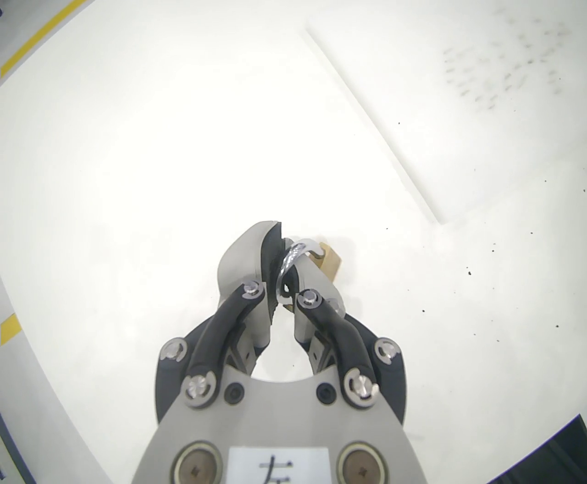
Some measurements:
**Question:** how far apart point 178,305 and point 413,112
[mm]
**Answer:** 247 mm.

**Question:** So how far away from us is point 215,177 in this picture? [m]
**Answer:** 0.181 m.

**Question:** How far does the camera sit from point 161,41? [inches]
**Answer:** 7.4 in.

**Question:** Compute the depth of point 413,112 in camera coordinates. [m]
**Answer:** 0.166 m.

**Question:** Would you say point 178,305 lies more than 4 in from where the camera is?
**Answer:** Yes.

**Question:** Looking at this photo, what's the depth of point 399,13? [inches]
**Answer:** 6.6 in.

